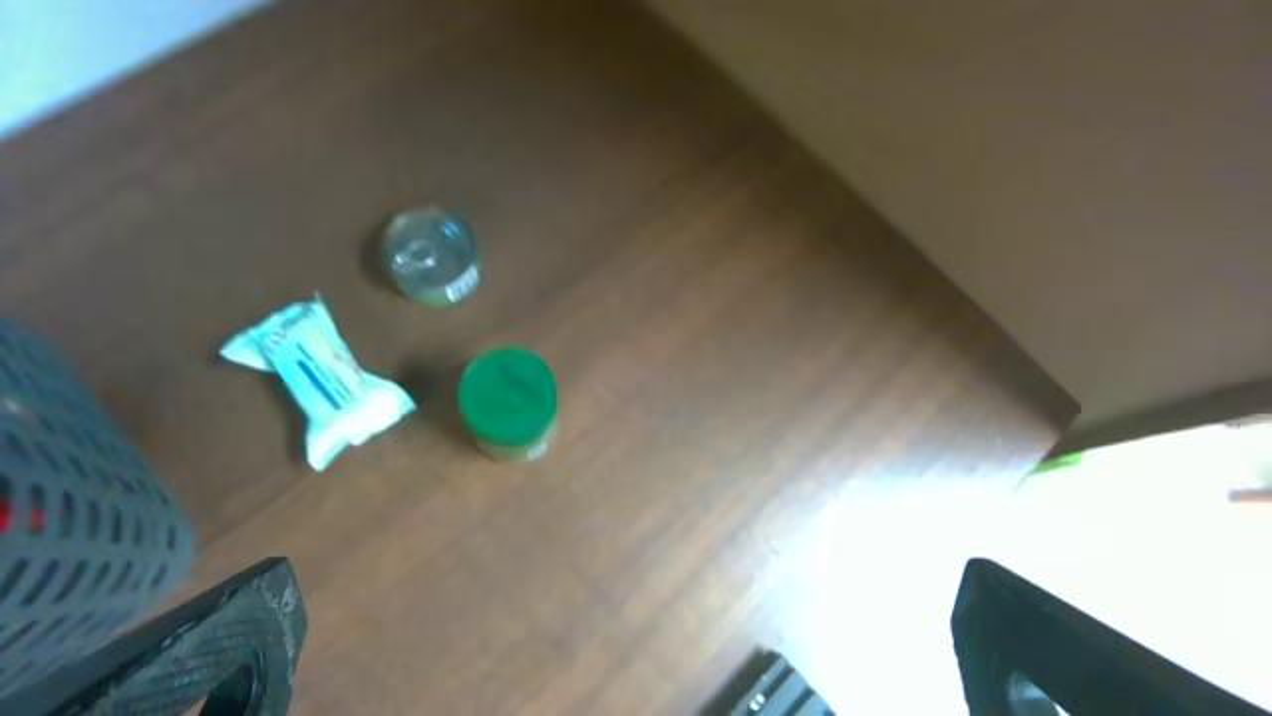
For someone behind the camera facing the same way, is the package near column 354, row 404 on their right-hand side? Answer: No
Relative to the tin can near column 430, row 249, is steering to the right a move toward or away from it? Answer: Away from
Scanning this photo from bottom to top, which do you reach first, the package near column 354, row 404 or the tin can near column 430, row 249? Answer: The package
